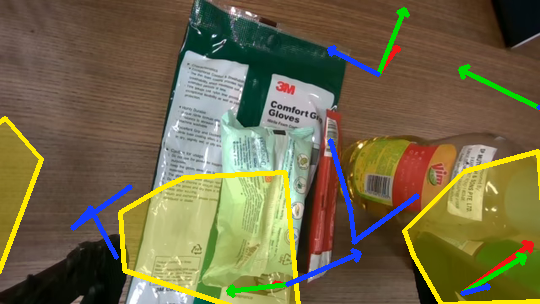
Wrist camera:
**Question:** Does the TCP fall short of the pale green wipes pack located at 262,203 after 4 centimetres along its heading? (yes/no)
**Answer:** Yes.

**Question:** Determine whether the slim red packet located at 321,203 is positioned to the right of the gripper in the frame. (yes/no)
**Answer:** Yes.

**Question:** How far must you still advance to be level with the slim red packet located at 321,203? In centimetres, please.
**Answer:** 11.8

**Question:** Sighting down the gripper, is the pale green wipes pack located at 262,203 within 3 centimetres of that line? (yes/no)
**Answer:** No.

